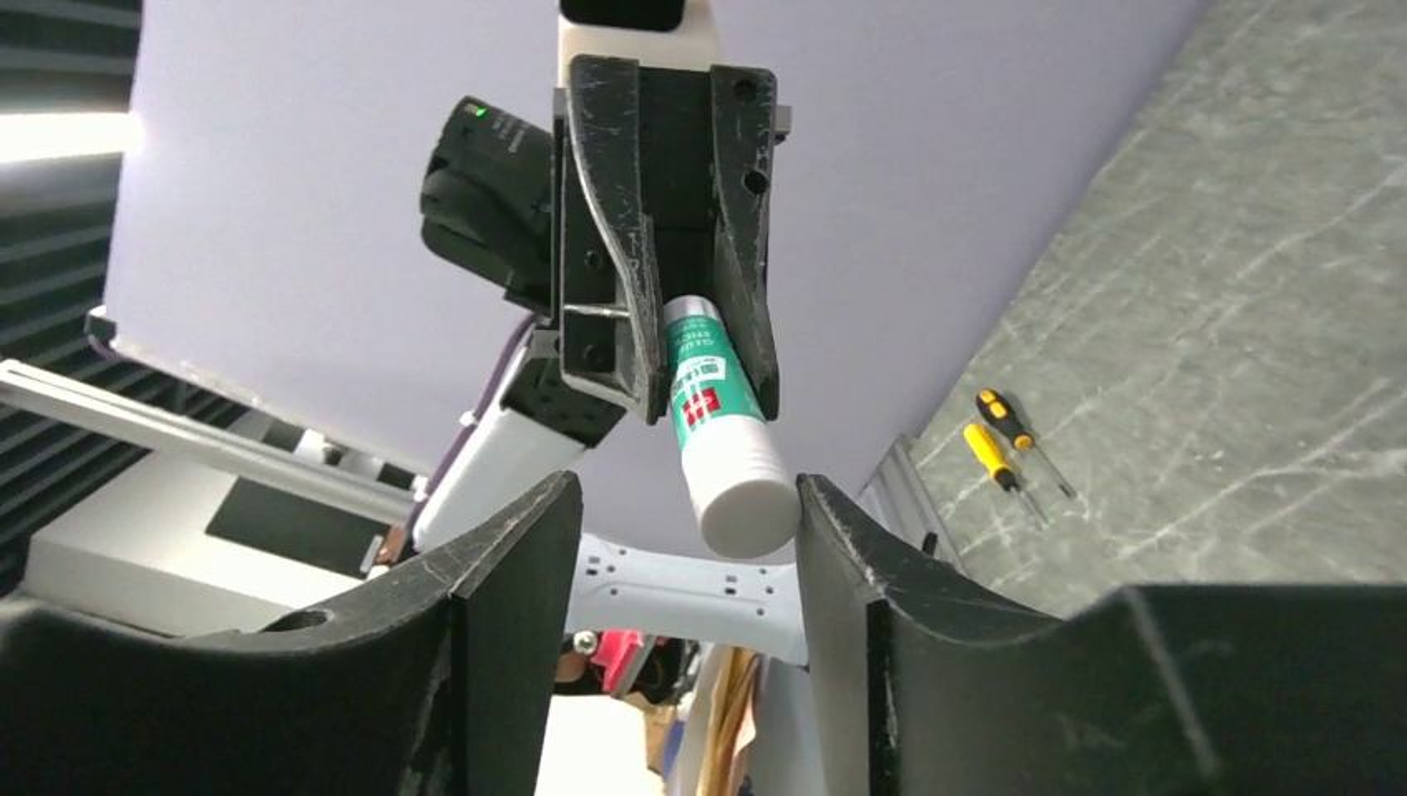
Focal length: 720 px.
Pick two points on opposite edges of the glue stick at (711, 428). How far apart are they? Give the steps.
Physical span: about 1.8 cm
Opposite edges: (678, 439), (760, 414)
Span in the image = sqrt((760 - 678)^2 + (439 - 414)^2) = 86 px
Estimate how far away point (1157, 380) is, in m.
0.519
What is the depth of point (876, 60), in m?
0.655
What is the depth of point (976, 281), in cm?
74.6
